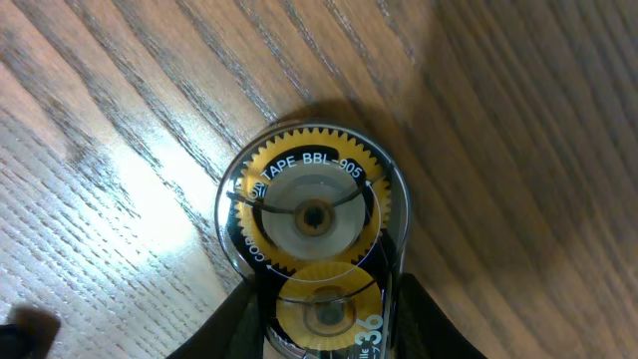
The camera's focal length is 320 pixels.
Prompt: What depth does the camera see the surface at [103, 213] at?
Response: Roughly 3.6 inches from the viewpoint.

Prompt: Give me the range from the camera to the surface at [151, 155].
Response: It's 3.4 inches away.

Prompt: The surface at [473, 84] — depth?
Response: Roughly 3.4 inches.

